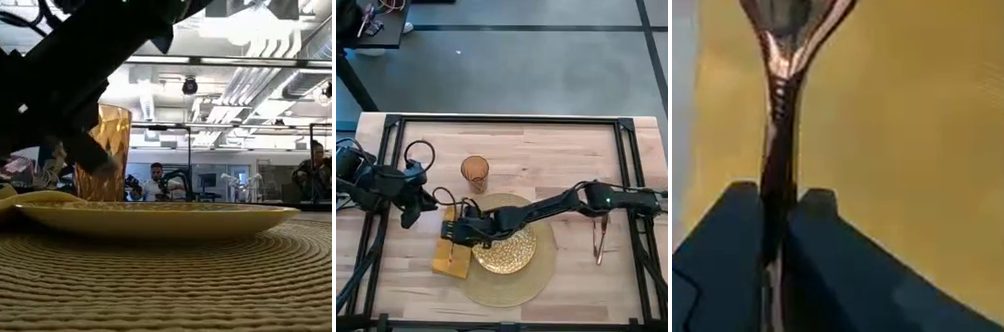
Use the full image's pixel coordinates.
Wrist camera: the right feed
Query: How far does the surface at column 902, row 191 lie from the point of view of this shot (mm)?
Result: ~147 mm
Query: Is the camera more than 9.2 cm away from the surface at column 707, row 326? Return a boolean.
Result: False
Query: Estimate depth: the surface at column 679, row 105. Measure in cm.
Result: ~18.6 cm
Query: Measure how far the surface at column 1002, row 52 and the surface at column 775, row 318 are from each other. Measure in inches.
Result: ~2.4 in
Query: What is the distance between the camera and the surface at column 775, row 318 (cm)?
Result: ~9.5 cm
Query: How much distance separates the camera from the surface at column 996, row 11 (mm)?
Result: ~118 mm
